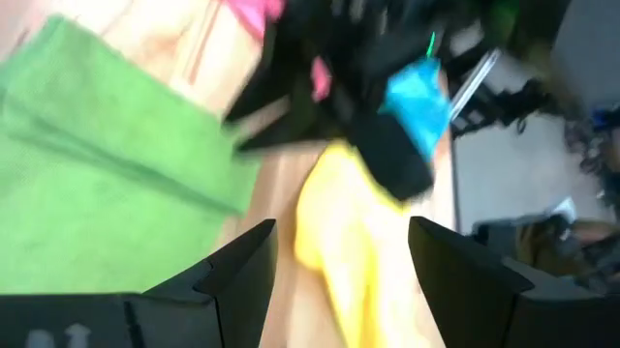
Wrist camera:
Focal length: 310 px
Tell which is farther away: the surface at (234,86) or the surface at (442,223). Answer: the surface at (442,223)
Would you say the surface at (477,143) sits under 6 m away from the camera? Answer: yep
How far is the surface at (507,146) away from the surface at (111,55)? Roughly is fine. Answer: 3.49 m
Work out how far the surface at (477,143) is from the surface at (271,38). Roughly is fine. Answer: 2.83 m
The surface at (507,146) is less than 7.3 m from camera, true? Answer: yep
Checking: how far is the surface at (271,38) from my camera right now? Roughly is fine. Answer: 0.19 m
